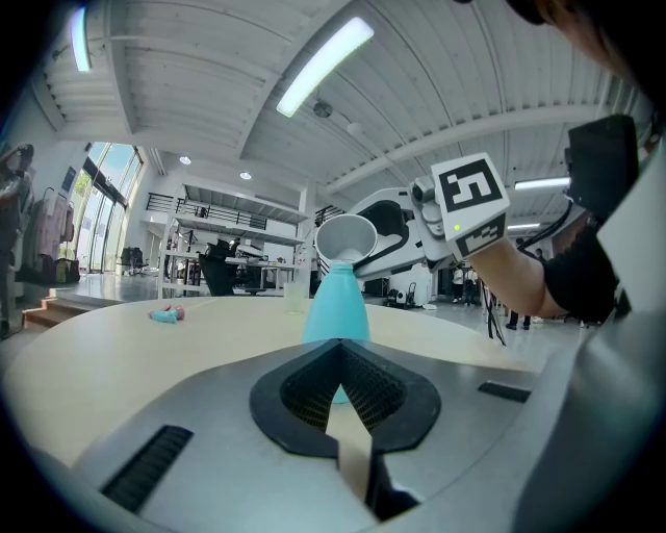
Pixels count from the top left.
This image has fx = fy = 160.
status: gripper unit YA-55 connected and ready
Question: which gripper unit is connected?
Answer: the connected gripper unit is YA-55.

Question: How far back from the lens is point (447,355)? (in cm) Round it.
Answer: 21 cm

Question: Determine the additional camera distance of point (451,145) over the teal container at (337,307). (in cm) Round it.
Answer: 155 cm

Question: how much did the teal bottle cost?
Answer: can't tell from the photo

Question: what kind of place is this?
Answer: a big indoor workspace or lab

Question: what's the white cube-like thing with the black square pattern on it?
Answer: it looks like a fiducial marker cube attached to a gripper.

